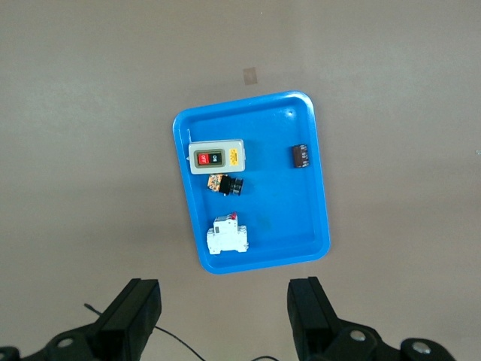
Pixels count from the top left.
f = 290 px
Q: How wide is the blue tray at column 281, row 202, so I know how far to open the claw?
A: 26.1 centimetres
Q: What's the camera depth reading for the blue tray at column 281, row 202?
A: 59.3 centimetres
